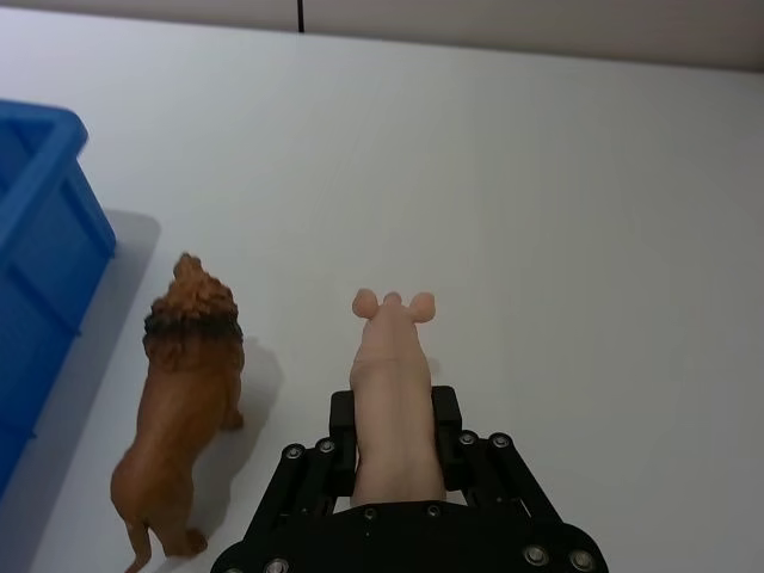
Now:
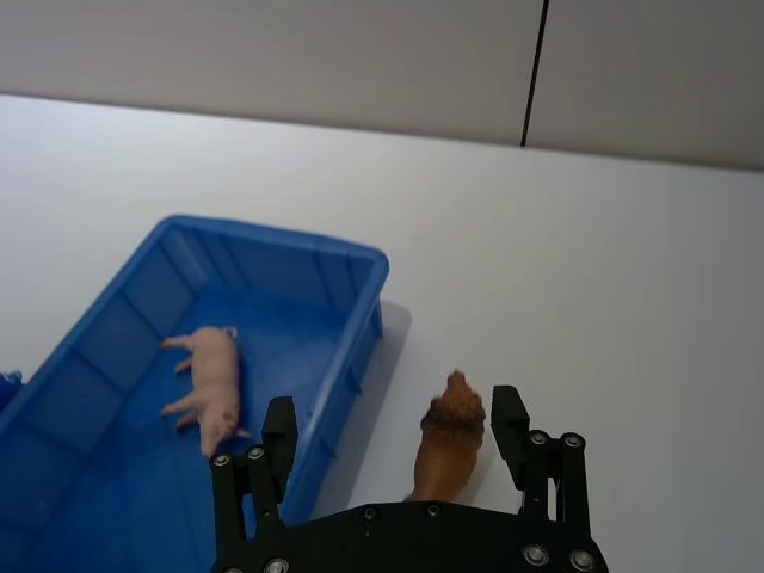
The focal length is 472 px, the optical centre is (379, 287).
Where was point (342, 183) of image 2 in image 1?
[58, 75]
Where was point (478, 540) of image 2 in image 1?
on the gripper
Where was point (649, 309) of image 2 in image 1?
[455, 187]
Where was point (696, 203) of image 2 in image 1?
[490, 82]
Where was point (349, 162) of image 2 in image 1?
[69, 51]
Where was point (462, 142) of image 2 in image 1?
[228, 28]
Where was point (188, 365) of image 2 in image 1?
out of view
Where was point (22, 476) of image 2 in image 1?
out of view
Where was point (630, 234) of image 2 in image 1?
[428, 114]
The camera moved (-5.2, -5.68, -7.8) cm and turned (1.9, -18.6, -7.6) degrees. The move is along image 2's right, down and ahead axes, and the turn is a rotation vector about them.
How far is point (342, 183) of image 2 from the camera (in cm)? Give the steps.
In image 1: (58, 75)
Lens distortion: small
With the camera's turn undone = (58, 75) rotated by (-1.9, 18.6, 7.6) degrees = (273, 95)
Parallax in y = 95 - 183 = -88 px
Pixels from centre = 95 - 287 = -192 px
Depth = (focal length * move down - pixels from centre * move ahead) / parallax = (472 * (-5.68) - (-192) * (-7.8)) / (-88) = (-2680.96 - 1497.6) / (-88) = -4178.56 / (-88) = 47.5 cm
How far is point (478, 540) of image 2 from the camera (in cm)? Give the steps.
In image 1: it moves with the camera, so can't triangulate
Depth ~ 10.3 cm
